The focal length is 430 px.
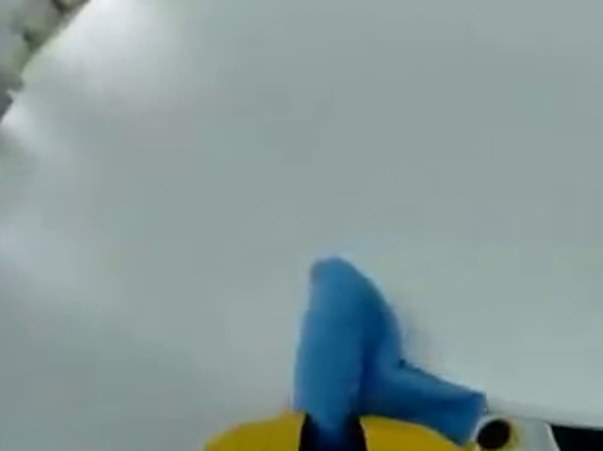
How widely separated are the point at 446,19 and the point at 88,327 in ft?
0.86

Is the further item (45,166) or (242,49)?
(45,166)

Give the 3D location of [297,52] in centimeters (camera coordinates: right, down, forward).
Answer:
(-0.3, -10.6, 24.9)

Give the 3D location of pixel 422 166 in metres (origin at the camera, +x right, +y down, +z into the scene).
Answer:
(0.051, -0.025, 0.175)

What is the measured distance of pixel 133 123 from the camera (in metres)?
0.29

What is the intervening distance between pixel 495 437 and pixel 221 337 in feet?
0.38

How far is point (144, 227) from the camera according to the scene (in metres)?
0.23

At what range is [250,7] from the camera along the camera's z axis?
0.30m

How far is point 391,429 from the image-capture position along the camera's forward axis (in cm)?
9.6

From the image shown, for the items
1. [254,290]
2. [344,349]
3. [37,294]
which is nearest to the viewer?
[344,349]

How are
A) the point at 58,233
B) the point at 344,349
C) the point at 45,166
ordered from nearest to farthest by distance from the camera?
the point at 344,349 → the point at 58,233 → the point at 45,166

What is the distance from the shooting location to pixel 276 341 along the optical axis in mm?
166

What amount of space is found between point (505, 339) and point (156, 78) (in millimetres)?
298

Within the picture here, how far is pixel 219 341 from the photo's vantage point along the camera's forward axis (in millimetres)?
176

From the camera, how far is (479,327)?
0.14 meters

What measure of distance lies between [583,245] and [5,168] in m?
0.50

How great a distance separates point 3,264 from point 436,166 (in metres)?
0.33

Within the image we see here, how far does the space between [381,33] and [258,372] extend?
190 millimetres

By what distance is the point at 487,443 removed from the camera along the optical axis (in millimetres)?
105

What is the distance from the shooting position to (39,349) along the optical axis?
0.739 ft

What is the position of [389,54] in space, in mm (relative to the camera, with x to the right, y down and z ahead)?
(47, -92, 216)

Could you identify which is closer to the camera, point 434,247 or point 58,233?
point 434,247

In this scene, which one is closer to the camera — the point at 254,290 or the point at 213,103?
the point at 254,290
